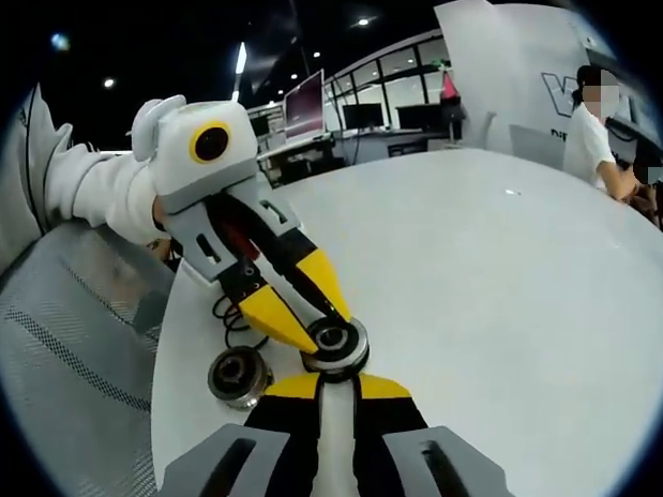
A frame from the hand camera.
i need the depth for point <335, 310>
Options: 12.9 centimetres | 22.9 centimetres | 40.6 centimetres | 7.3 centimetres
12.9 centimetres
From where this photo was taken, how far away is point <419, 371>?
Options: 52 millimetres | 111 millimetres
111 millimetres
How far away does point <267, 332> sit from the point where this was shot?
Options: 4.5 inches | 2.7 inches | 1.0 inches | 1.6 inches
4.5 inches
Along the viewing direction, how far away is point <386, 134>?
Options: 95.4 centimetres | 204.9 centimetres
204.9 centimetres
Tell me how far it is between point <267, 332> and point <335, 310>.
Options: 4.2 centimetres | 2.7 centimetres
4.2 centimetres
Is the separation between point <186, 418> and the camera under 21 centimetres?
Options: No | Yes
Yes
